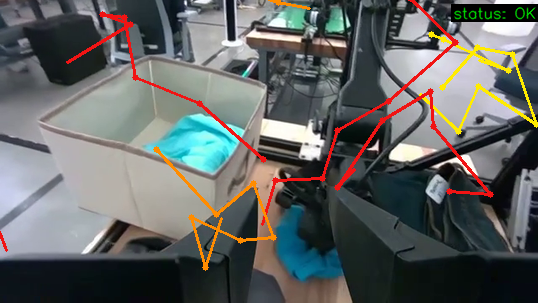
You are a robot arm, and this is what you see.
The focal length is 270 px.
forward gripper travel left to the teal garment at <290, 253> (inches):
11.6
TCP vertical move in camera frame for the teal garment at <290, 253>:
down
